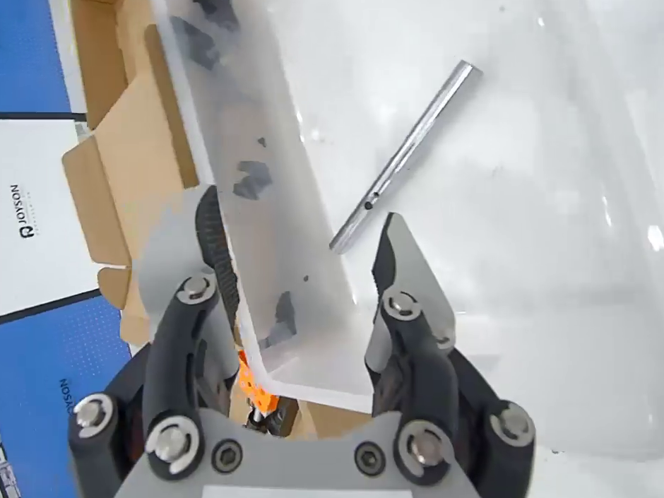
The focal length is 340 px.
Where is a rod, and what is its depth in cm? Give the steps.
Location: (406, 156)
Edges: (332, 250), (470, 64)
Size in pixels = sqrt((470 - 332)^2 + (250 - 64)^2) = 232 px
Actual size ≈ 15.2 cm
Depth = focal length * actual size / size in pixels = 340 * 15.2 / 232 = 22.3 cm
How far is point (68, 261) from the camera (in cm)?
244.7
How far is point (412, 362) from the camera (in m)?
0.079
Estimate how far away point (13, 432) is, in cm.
203.4
